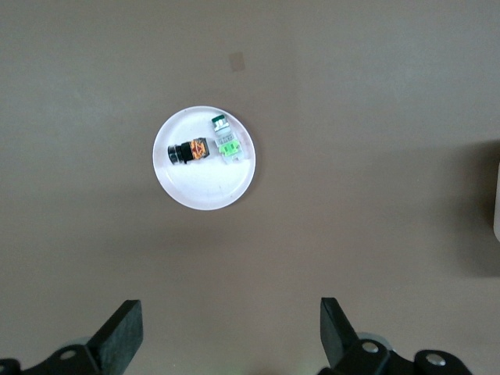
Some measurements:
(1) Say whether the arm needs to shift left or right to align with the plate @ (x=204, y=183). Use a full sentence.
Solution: In this image, the plate @ (x=204, y=183) sits on the gripper's left.
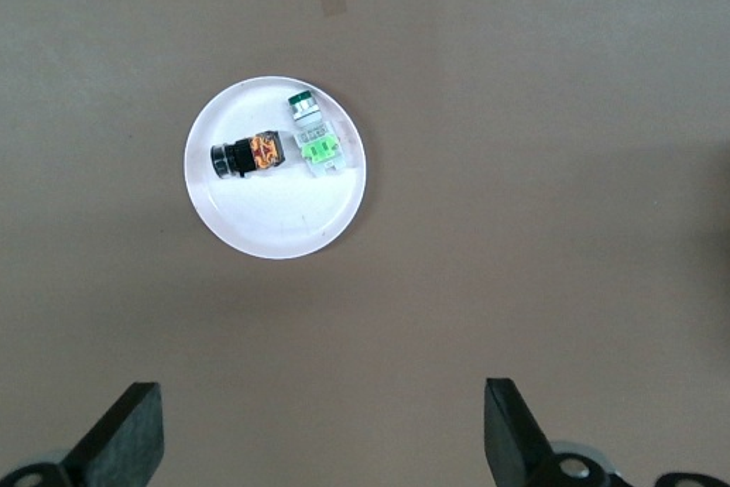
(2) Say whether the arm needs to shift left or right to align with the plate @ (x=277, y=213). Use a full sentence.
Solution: In this image, the plate @ (x=277, y=213) sits on the gripper's left.
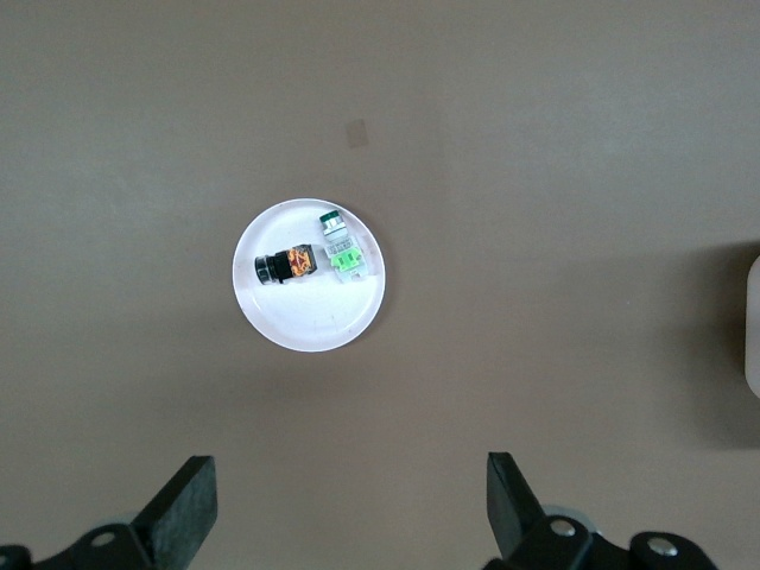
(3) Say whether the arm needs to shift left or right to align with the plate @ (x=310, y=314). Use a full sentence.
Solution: In this image, the plate @ (x=310, y=314) sits on the gripper's left.
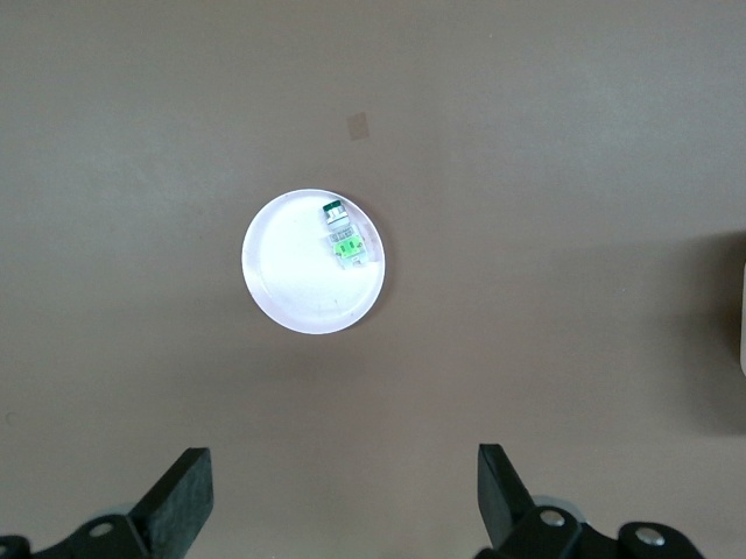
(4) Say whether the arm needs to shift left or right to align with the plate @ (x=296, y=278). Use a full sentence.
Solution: In this image, the plate @ (x=296, y=278) sits on the gripper's left.
